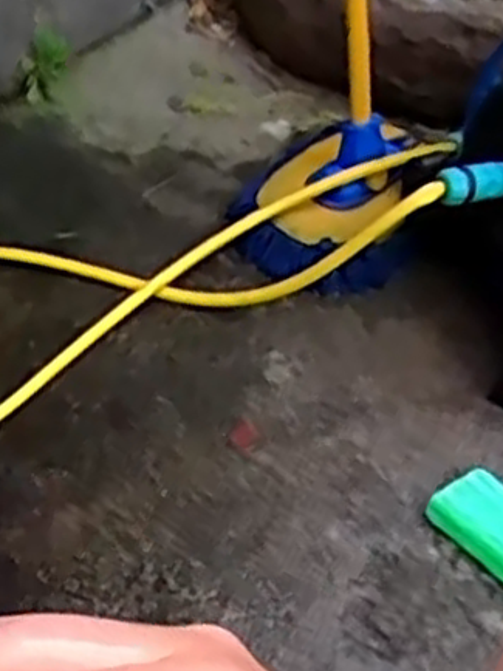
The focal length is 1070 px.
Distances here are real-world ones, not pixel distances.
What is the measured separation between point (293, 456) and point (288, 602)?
142mm

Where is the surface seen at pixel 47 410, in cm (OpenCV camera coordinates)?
(-18.4, 6.7, 95.0)

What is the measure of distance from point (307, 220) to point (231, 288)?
10.6cm

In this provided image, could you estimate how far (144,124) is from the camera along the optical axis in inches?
48.71

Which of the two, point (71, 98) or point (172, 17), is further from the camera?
point (172, 17)

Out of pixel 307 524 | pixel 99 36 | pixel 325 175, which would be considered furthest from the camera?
pixel 99 36

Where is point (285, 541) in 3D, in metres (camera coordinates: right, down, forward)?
(0.027, 0.166, 0.856)

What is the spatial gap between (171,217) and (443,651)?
0.53 metres

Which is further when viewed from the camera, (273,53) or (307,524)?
(273,53)

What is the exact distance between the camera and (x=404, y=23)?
1.21 metres

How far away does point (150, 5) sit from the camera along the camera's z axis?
1.39 meters

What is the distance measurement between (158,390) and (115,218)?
0.23m

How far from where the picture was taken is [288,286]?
3.331ft

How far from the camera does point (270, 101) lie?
4.276 ft

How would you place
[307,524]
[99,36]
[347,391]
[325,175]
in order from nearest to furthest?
[307,524]
[347,391]
[325,175]
[99,36]

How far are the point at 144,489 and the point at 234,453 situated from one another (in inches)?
3.29

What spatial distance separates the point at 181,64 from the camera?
1.31 meters

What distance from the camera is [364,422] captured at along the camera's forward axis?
0.95m

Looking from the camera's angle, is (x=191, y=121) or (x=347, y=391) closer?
(x=347, y=391)

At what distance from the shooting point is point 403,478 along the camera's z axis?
2.983ft

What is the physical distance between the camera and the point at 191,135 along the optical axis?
123.8 cm

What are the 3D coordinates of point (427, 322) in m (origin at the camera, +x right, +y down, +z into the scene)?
(0.165, -0.012, 1.030)

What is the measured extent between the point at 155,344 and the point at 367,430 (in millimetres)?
213
